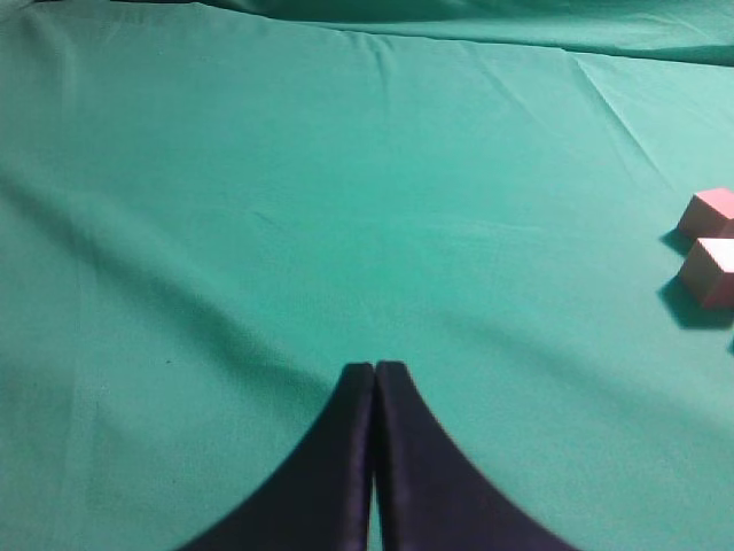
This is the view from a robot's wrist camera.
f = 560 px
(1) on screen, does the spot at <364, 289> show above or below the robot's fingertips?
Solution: above
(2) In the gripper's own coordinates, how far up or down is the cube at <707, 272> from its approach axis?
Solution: 4.3 cm down
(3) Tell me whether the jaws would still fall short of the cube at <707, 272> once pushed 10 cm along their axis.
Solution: yes
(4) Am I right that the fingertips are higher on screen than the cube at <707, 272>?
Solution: no
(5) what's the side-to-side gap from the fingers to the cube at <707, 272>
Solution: 17.6 cm right
